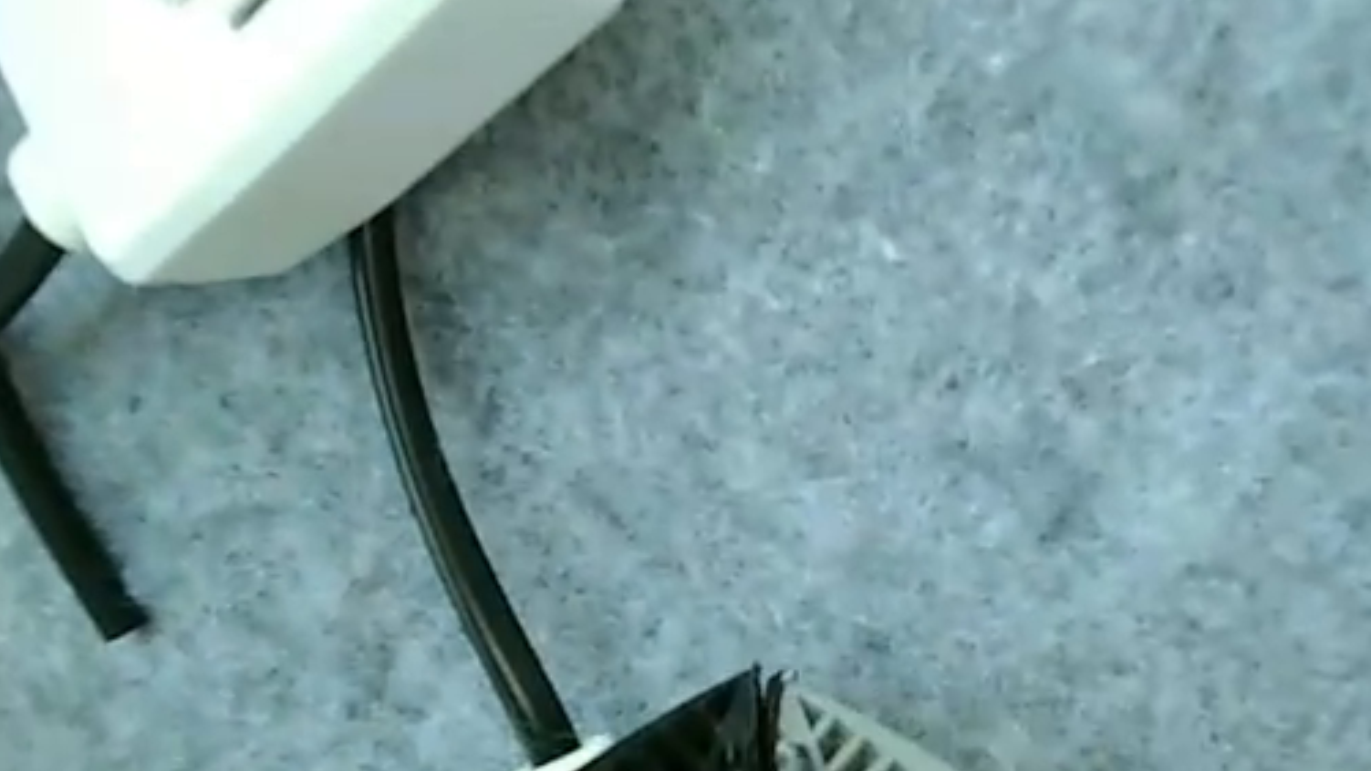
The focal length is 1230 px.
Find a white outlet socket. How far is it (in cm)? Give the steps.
Position in the image: (277, 23)
Edges: (1, 72), (543, 72)
Size in pixels = 543 - 1 = 542 px
Physical size: about 4.3 cm
Distance from the camera = focal length * physical size / size in pixels = 1230 * 4.3 / 542 = 9.8 cm
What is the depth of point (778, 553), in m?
0.121
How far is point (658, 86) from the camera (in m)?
0.109
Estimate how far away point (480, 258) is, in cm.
11.7
